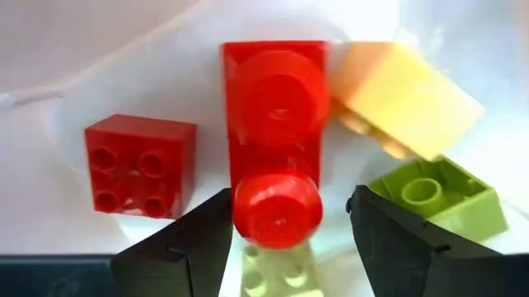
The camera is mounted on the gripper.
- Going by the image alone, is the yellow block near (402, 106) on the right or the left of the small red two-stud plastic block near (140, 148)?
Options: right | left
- right
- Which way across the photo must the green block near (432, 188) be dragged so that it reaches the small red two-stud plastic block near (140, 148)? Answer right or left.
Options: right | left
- left
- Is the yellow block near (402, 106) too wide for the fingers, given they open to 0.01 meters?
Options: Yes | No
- Yes
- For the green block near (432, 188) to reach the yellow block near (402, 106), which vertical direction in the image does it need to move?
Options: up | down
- up
